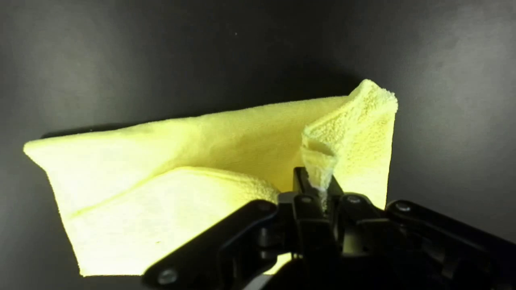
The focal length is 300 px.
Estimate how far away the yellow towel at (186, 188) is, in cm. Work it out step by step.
True span ≈ 31.3 cm
Edges: (59, 212), (390, 152)
Span in pixels = √((390 − 59)² + (212 − 152)²) = 336 px
Distance = focal length × true span ÷ span in pixels = 300 × 31.3 ÷ 336 = 27.9 cm
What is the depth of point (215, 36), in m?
0.226
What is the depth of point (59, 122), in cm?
26.6
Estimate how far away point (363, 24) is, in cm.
21.4
